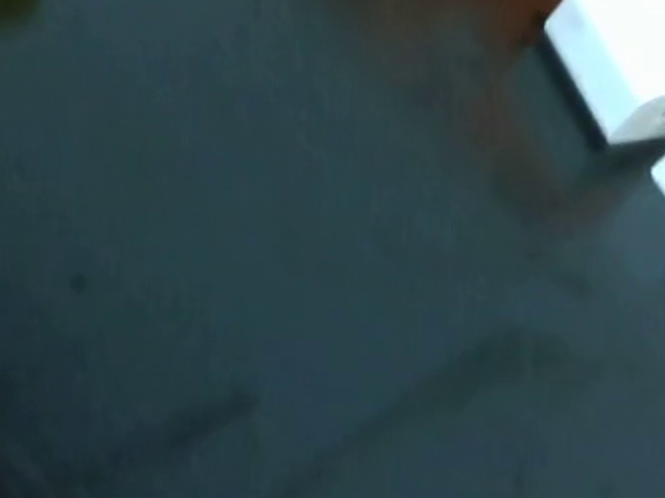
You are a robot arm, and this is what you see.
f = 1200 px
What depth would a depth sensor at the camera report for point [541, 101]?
approx. 42.1 cm
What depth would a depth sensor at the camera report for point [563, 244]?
approx. 38.9 cm
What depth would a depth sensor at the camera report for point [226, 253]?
approx. 33.4 cm
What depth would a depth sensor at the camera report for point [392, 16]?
approx. 41.3 cm
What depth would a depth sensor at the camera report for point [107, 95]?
approx. 34.6 cm
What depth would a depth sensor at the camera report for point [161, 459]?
approx. 29.4 cm
